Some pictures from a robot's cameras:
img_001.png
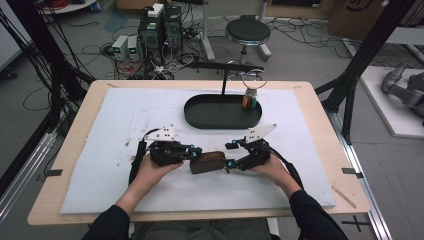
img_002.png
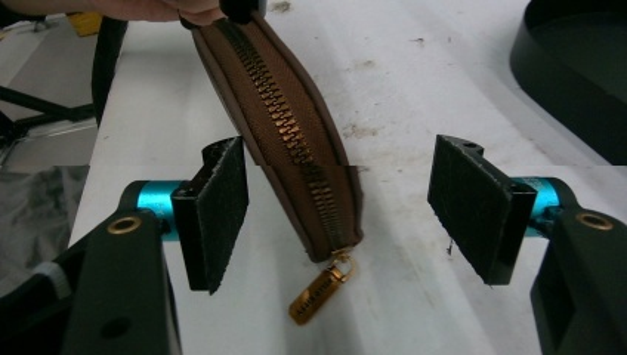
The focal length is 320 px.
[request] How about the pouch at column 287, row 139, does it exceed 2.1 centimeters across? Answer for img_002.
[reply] Yes
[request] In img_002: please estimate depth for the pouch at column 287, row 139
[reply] 12.3 centimeters
